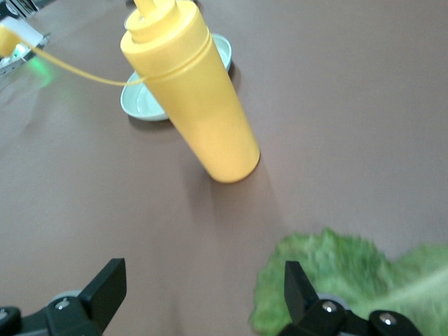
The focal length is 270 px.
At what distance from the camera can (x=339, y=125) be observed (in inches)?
11.24

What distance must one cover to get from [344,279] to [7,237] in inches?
17.52

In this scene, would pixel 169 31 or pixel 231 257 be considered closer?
pixel 169 31

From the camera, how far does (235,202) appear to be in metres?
0.279

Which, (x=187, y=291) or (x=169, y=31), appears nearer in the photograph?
(x=169, y=31)

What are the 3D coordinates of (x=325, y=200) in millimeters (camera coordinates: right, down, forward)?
(90, 28, 244)

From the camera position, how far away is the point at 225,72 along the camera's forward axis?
0.722 ft

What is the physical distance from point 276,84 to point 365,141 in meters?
0.151

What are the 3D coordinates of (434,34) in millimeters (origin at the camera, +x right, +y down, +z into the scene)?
(241, -155, 310)

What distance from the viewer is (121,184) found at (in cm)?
36.3

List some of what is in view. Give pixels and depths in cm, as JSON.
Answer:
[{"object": "leaf", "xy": [351, 274], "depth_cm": 19.6}]

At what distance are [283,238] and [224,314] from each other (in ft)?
0.262

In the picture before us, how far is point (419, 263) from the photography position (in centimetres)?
18.4

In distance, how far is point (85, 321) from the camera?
93 millimetres

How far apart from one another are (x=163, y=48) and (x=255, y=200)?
0.162 m

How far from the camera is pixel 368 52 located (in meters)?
0.333

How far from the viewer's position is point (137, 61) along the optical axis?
7.09 inches
